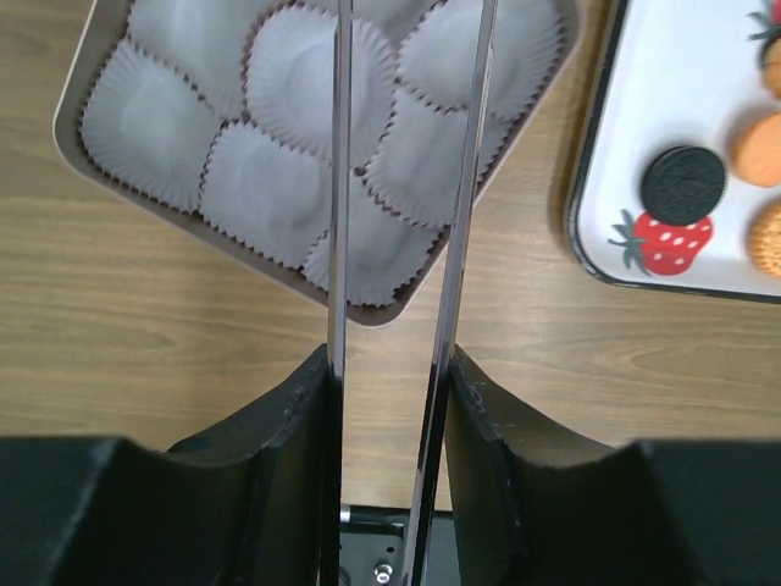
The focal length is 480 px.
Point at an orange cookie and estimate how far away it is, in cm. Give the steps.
Position in the image: (758, 149)
Endpoints: (757, 122), (757, 184)
Size in the image = 184 - 122 = 62 px
Actual size: about 3.5 cm
Depth = focal length * actual size / size in the image = 480 * 3.5 / 62 = 27.1 cm
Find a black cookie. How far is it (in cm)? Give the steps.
Position in the image: (685, 182)
Endpoints: (641, 185), (725, 185)
Size in the image = 725 - 641 = 84 px
Actual size: about 4.9 cm
Depth = focal length * actual size / size in the image = 480 * 4.9 / 84 = 28.0 cm
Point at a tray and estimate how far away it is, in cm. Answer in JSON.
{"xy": [679, 82], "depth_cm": 26.4}
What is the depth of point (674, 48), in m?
0.258
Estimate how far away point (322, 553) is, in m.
0.112
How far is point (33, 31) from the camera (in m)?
0.245
